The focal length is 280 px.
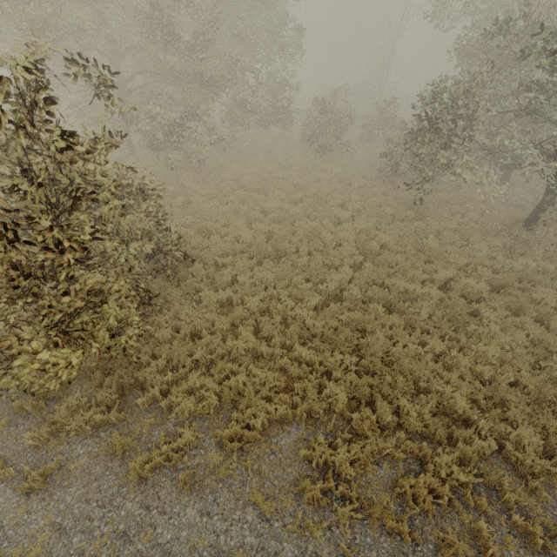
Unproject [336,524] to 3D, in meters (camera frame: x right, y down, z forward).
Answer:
(0.96, 4.07, 4.61)

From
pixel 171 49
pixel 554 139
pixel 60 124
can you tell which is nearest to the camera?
pixel 554 139

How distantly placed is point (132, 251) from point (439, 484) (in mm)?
6317

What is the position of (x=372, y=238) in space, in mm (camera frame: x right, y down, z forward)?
(3976, -1720, 11836)

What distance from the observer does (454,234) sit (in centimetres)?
1227

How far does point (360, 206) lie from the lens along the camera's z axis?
1324 cm

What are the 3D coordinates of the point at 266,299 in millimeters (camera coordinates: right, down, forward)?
(-360, 654, 8539)

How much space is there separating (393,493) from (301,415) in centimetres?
203

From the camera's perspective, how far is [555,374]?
6844mm

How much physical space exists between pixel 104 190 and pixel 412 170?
757 inches

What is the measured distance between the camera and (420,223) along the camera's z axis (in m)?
12.6

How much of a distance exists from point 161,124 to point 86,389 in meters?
11.9

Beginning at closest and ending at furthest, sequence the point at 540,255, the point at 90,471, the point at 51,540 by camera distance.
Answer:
the point at 51,540, the point at 90,471, the point at 540,255

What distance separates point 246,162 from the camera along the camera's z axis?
16969 millimetres

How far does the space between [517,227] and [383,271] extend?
8.63m

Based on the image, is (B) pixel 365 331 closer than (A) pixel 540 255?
Yes

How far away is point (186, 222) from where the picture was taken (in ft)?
38.2

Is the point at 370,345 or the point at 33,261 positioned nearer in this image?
the point at 33,261

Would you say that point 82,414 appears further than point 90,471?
Yes

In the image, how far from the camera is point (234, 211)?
12.7 metres

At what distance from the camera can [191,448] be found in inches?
203

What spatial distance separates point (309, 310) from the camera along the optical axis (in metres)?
8.28
